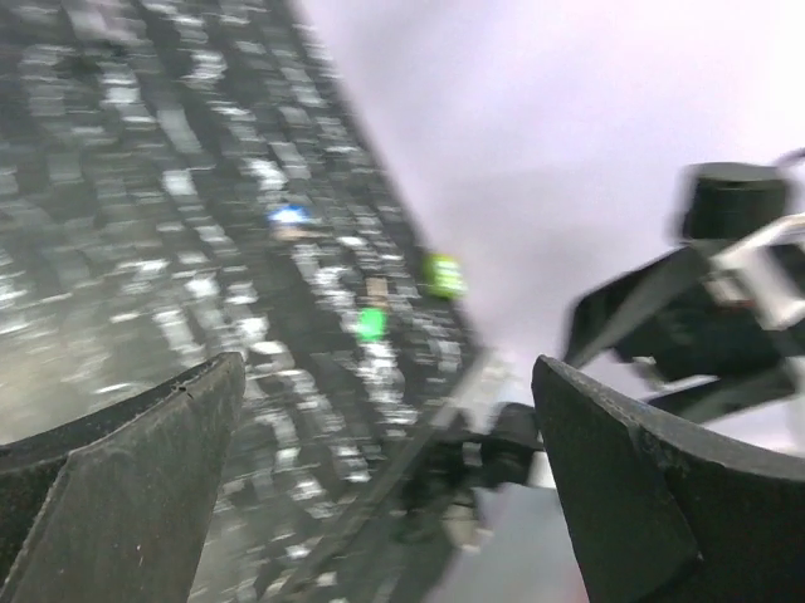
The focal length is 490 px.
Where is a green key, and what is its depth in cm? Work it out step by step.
Pixel: (372, 317)
Opposite edges: (371, 308), (371, 341)
Apparent size = 341 - 308 = 33 px
Physical size ≈ 4.3 cm
Depth = focal length × physical size / apparent size = 490 × 4.3 / 33 = 63.8 cm
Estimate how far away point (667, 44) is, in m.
0.594
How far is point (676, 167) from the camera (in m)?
0.635
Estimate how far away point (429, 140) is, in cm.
77.5
